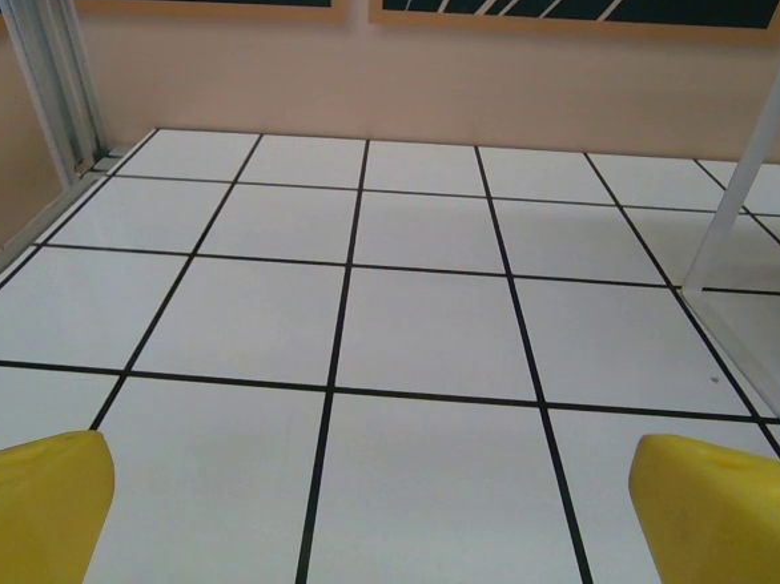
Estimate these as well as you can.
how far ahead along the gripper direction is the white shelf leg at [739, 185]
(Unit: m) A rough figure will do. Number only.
0.19
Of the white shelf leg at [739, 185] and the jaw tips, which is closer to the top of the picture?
the white shelf leg at [739, 185]
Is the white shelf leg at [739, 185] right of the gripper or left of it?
right
